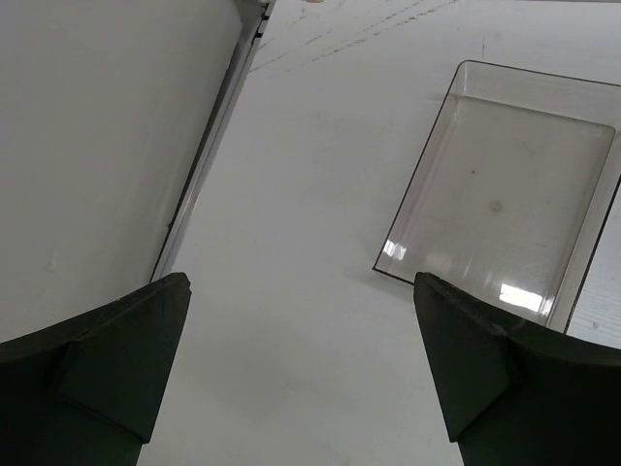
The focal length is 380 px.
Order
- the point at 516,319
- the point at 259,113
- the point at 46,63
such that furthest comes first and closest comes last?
the point at 259,113 → the point at 46,63 → the point at 516,319

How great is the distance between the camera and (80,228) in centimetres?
44.0

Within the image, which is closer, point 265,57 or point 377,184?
point 377,184

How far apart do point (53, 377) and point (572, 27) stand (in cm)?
52.6

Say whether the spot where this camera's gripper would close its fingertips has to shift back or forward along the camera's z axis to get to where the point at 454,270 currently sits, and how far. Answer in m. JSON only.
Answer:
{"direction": "forward", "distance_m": 0.231}

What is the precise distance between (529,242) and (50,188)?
0.491m

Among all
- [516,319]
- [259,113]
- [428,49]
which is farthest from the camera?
[259,113]

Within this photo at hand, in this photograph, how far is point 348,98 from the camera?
46.6 centimetres

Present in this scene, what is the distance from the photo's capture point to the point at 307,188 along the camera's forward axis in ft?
1.491

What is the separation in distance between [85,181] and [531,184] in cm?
48.2

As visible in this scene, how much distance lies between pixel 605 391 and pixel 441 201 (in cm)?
36.6

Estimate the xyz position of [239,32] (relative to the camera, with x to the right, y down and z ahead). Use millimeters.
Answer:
(-117, -326, 596)

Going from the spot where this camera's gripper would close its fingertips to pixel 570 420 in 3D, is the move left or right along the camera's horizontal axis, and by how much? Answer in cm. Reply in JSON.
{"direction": "right", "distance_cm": 4.7}

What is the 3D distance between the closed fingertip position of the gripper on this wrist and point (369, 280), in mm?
266

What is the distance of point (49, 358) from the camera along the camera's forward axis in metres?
0.073

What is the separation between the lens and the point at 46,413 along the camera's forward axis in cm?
7.2

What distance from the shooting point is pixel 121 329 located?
100 mm

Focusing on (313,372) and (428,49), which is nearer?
(313,372)

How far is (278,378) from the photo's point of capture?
1.350ft

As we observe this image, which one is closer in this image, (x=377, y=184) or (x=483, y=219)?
(x=483, y=219)

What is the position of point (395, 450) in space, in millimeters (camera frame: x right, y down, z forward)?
(78, 203, 359)

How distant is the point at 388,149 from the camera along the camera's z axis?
17.07 inches

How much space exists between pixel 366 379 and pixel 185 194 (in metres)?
0.370

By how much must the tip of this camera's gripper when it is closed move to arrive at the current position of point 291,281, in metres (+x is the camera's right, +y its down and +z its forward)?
(-0.019, 0.032, 0.284)

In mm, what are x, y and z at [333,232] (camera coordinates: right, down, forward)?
(23, -7, 431)

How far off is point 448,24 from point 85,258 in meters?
0.517

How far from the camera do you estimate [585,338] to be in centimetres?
33.3
